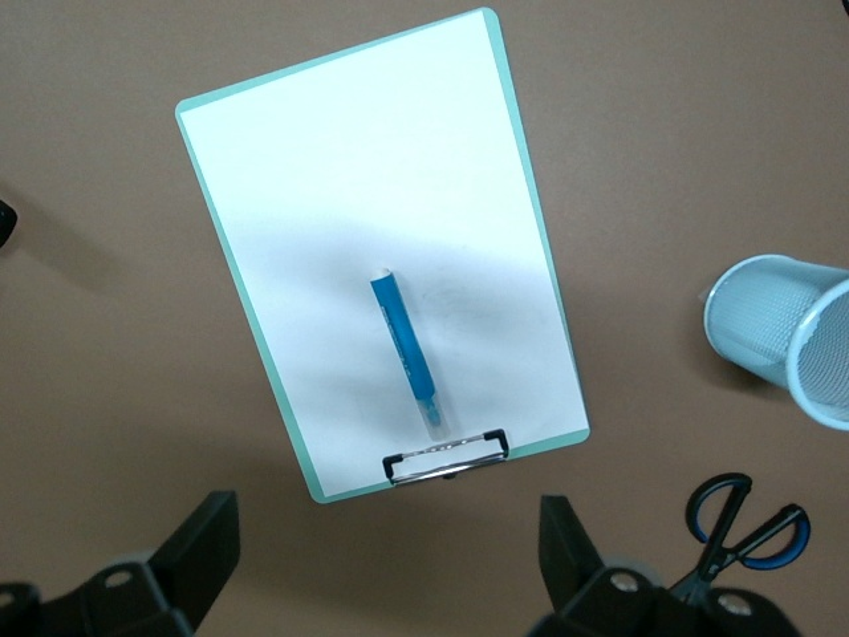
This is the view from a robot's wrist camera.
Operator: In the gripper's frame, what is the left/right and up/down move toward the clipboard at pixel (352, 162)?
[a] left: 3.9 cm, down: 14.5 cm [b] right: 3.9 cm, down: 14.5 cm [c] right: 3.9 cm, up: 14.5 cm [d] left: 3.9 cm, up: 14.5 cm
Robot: d
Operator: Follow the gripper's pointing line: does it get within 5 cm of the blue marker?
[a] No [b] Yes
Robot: a
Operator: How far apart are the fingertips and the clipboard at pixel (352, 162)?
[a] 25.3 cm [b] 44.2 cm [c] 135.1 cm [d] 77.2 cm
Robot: a
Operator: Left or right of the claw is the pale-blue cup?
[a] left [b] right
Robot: b
